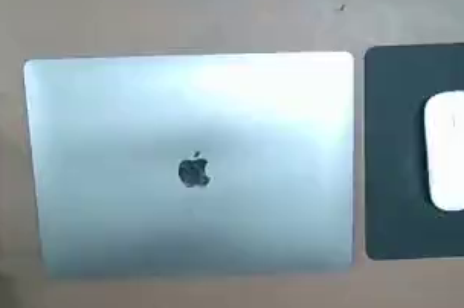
Q1. What does the silver laptop at (182,163) measure lengthwise?
A1. Roughly 306 millimeters

Q2. Depth of the silver laptop at (182,163) from the viewer?
A2. Roughly 566 millimeters

Q3. The silver laptop at (182,163): how wide?
A3. Roughly 210 millimeters

Q4. Quick one: depth of the white mouse at (457,125)?
A4. Roughly 542 millimeters

